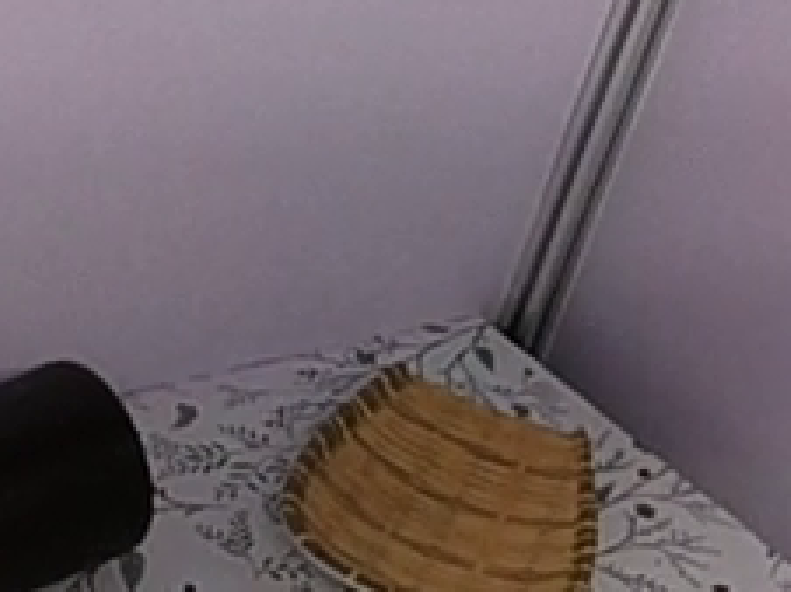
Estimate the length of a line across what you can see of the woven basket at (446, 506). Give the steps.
True span ~ 16.6 cm
Edges: (305, 452), (594, 560)
Span in pixels = sqrt((594 - 305)**2 + (560 - 452)**2) = 309 px
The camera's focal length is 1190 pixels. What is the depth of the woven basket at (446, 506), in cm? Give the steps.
Depth = focal length * true span / span in pixels = 1190 * 16.6 / 309 = 63.9 cm
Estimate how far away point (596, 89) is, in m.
0.82
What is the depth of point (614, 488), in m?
0.77
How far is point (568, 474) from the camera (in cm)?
70.8
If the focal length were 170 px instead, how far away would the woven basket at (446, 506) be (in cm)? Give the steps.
Depth = focal length * true span / span in pixels = 170 * 16.6 / 309 = 9.1 cm
